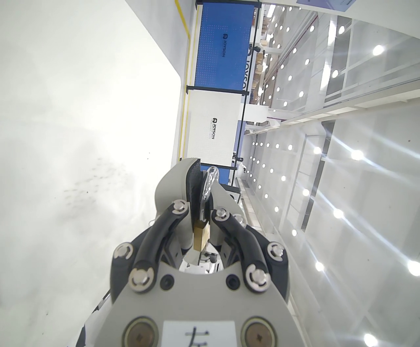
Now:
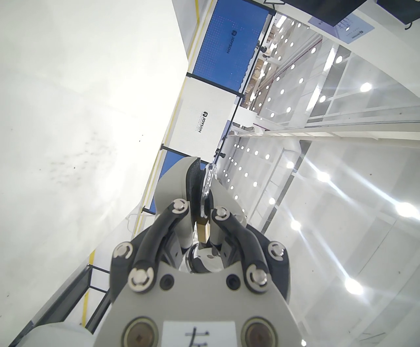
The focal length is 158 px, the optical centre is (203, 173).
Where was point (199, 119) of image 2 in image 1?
[209, 126]
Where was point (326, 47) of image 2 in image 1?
[324, 22]
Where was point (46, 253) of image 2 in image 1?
[77, 272]
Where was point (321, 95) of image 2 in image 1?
[333, 70]
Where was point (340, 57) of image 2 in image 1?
[342, 27]
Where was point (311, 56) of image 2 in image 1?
[312, 35]
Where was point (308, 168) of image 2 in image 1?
[339, 148]
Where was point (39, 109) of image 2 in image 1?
[43, 148]
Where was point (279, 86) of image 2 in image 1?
[285, 73]
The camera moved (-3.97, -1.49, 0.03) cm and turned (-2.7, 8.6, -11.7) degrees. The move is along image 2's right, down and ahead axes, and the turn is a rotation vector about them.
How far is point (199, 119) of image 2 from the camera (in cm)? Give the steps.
Match in image 1: (209, 126)
Lens distortion: small
Corrected for the turn = (209, 126) rotated by (2.7, -8.6, 11.7) degrees = (196, 118)
Disparity in x = 196 - 199 = -3 px, too small to triangulate
Depth ≈ 295.8 cm
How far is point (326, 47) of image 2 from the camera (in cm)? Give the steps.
Match in image 1: (324, 22)
Lens distortion: too large to triangulate
Depth ≈ 635.9 cm
